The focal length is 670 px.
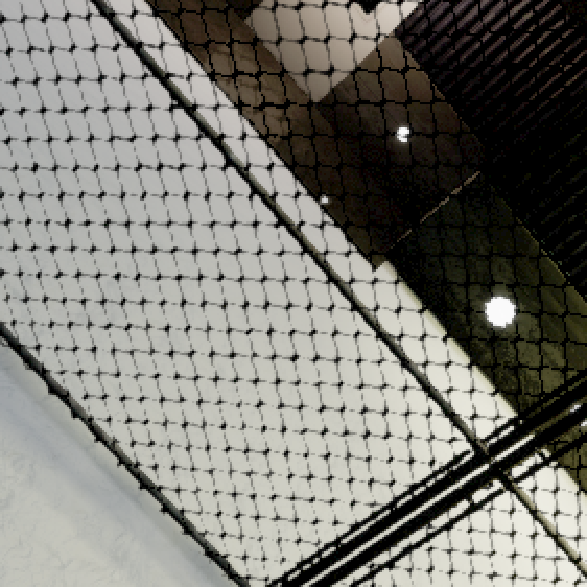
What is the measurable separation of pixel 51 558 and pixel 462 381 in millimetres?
5236

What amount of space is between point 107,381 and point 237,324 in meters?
1.28

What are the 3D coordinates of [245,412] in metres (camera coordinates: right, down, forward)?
(-0.26, 0.73, 4.22)

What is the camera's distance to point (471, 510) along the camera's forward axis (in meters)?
2.72

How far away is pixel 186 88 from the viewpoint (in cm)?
686

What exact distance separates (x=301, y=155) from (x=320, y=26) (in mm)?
2556

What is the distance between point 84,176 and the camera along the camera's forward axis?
185 inches

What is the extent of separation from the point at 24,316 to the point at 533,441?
248cm

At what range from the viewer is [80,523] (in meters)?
3.01

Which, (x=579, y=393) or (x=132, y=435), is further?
(x=132, y=435)

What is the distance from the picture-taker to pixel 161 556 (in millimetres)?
3156

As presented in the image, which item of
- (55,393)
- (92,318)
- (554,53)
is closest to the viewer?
(55,393)

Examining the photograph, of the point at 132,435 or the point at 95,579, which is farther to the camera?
the point at 132,435

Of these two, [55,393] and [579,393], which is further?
[55,393]

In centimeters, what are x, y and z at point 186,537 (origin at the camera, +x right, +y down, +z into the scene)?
(-47, 115, 328)

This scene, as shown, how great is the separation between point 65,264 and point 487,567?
3751 millimetres

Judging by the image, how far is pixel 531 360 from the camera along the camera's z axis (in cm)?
758

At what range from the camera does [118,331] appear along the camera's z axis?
3930 mm

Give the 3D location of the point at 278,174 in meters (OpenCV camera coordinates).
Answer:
(-0.09, -1.23, 7.17)

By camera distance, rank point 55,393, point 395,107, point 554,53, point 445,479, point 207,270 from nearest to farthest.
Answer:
point 445,479 < point 55,393 < point 207,270 < point 554,53 < point 395,107

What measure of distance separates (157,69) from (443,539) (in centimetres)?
382

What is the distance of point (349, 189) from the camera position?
8518 mm

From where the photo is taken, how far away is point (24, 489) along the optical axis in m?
2.95
